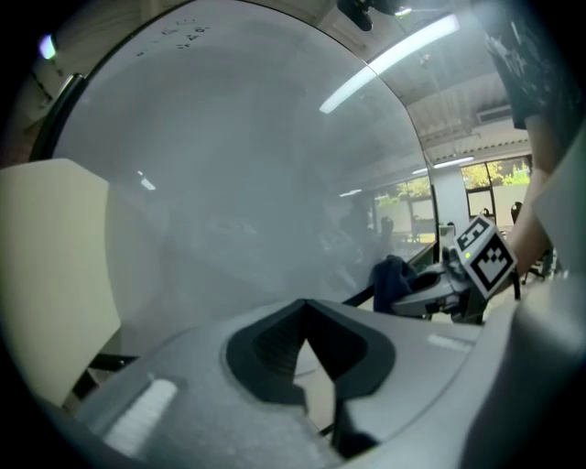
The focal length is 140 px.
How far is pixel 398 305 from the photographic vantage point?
159mm

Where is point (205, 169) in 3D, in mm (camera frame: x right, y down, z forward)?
(-91, -62, 114)

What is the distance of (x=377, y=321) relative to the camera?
6.6cm

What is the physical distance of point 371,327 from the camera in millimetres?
61

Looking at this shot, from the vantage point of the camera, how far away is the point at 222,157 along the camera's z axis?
0.12 meters

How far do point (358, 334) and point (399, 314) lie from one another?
17.1 centimetres

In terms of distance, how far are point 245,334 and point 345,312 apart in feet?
0.20

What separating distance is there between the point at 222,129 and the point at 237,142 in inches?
0.85

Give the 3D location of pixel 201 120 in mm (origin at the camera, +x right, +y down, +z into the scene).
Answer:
(-101, -117, 103)

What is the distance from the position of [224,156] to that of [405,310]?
29.6 centimetres

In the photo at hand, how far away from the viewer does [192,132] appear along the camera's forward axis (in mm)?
101

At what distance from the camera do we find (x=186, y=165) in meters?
0.10

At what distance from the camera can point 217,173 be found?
120mm

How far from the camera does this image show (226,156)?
0.399ft
